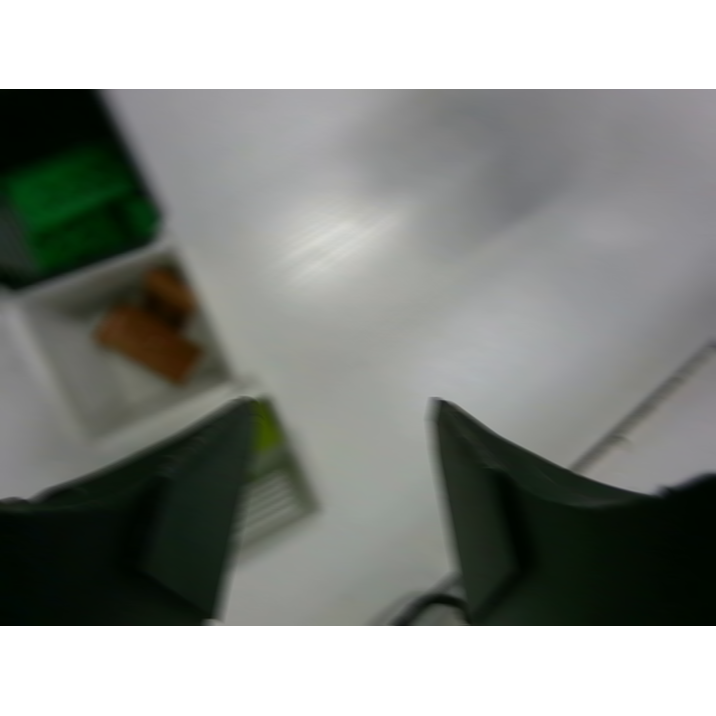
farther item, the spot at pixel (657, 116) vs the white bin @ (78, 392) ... the spot at pixel (657, 116)
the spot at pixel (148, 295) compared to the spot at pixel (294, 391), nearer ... the spot at pixel (148, 295)
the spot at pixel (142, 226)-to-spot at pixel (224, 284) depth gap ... 5.0 cm
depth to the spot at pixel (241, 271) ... 32.2 cm
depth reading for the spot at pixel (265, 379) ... 33.3 cm
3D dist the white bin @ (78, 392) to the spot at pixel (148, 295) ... 7.5 cm
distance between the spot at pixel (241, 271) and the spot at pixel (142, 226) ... 7.3 cm
